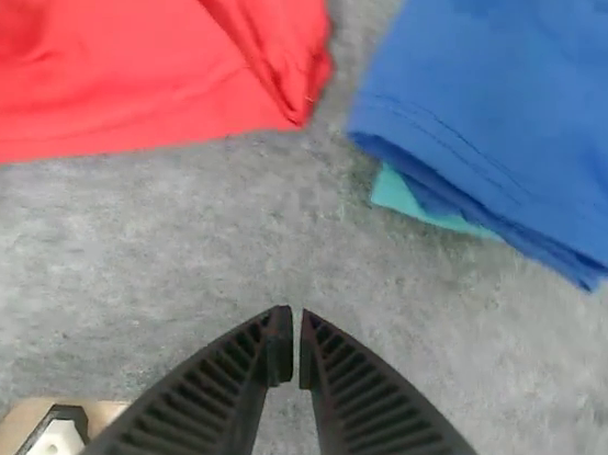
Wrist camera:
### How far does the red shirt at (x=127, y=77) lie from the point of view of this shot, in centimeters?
23.1 centimeters

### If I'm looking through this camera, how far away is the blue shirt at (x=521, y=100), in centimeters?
21.2 centimeters

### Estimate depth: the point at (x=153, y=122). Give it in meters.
0.239 meters

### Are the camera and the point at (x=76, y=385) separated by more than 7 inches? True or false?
true

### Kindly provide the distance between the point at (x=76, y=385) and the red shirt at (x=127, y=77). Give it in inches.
5.9 inches

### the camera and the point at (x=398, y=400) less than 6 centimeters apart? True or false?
false

